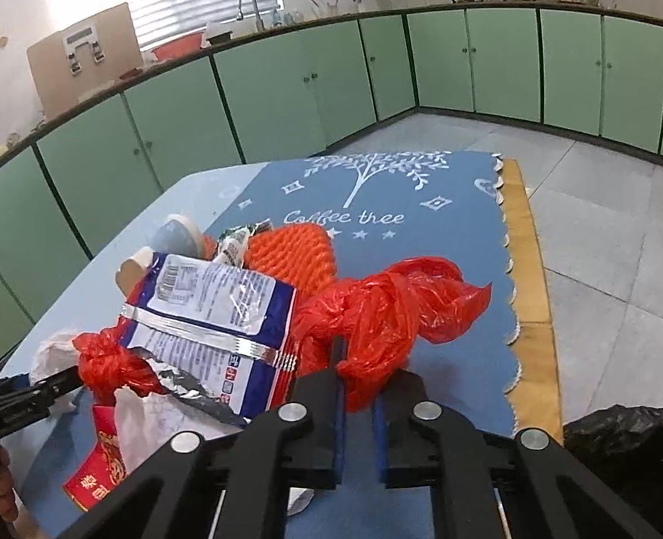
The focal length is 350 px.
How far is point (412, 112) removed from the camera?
223.7 cm

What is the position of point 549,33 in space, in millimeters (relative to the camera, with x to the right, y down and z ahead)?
(1105, -1217, 1219)

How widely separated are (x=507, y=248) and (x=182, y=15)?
85.02 inches

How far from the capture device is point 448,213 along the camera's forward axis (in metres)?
0.31

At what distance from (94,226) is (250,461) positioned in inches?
61.80

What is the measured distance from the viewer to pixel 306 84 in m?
1.60

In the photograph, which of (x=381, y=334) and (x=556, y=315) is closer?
(x=381, y=334)

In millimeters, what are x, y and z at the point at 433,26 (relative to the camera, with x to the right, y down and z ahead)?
(612, -1519, 1724)

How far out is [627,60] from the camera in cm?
97.2

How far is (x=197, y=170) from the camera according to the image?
147.2cm

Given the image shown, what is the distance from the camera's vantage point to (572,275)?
0.82 metres

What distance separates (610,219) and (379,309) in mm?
1313

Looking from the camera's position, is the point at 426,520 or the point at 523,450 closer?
the point at 523,450

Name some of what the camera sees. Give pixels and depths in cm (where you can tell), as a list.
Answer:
- red plastic bag (391, 317): 10.8 cm
- blue mat (374, 186): 37.9 cm
- orange foam net (295, 260)
- black-lined bin (646, 470)
- snack wrapper (210, 317): 18.4 cm

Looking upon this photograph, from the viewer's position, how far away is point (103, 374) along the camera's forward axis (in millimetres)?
191

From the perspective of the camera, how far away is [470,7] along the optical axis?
4.790 ft

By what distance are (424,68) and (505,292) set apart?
89.11 inches

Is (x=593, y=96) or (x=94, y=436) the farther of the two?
(x=593, y=96)
